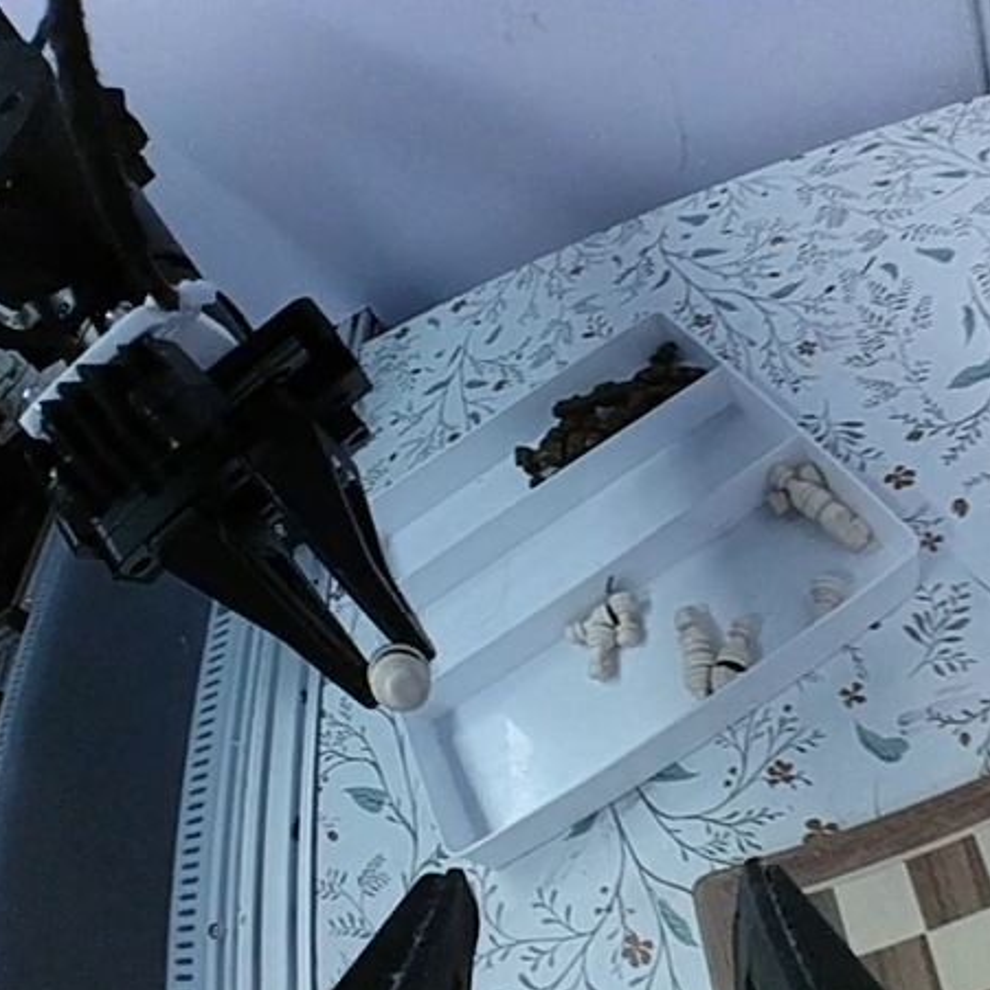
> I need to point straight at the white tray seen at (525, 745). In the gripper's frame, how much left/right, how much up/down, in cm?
The gripper should go 3 cm left and 18 cm down.
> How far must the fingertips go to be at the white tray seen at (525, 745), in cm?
30 cm in a straight line.
